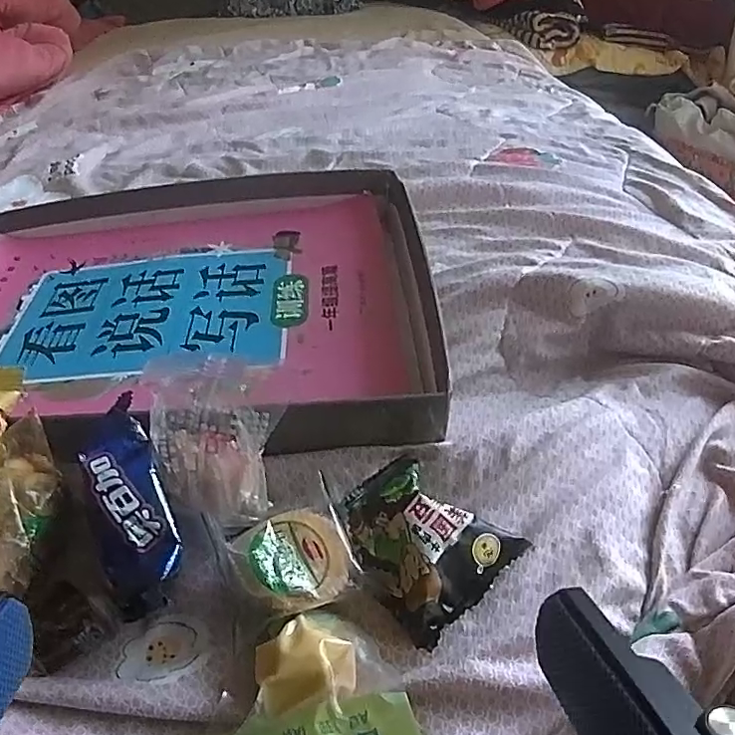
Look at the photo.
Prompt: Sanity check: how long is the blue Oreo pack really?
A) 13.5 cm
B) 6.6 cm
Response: B

